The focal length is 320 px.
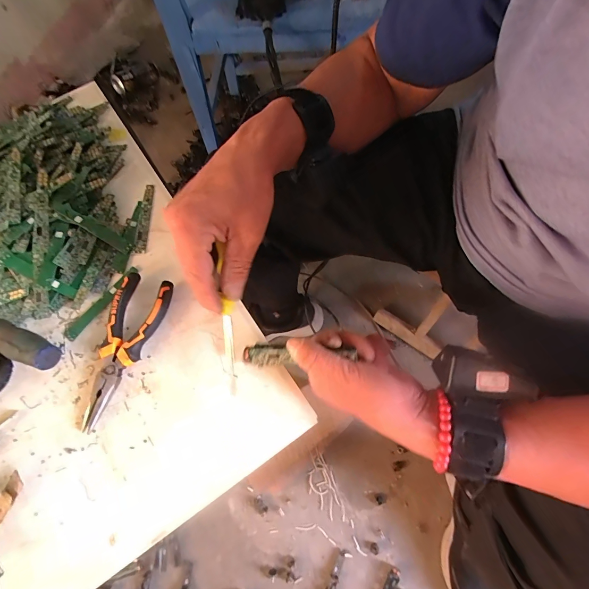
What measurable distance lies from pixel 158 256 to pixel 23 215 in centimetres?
15.4

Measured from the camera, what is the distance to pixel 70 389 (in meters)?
0.320

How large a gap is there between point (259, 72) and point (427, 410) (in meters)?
0.876

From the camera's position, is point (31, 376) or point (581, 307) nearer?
point (581, 307)

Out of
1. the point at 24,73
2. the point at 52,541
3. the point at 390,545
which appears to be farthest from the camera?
the point at 24,73

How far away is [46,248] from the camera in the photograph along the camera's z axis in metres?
0.357

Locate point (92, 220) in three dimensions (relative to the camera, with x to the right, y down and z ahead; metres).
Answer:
(-0.235, -0.086, 0.374)

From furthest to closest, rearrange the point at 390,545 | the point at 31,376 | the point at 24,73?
the point at 24,73 → the point at 390,545 → the point at 31,376

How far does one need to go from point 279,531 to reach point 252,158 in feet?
2.231

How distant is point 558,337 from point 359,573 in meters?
0.549

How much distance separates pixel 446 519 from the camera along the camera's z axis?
0.606m

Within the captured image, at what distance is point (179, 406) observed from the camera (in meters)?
0.308

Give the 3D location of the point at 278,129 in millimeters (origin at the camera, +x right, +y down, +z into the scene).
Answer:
(-12, -127, 247)

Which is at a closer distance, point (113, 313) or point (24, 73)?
point (113, 313)

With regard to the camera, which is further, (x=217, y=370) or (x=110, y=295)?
(x=110, y=295)

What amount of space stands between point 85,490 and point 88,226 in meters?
0.271

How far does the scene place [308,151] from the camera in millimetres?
286

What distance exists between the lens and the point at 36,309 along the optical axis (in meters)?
0.345

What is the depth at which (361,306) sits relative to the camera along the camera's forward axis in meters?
0.777

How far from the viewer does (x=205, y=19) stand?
1.735 ft

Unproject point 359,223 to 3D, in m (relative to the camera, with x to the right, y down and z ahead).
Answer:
(0.077, -0.085, 0.383)

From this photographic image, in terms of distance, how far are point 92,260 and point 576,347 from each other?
53.3cm

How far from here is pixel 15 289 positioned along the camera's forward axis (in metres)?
0.354
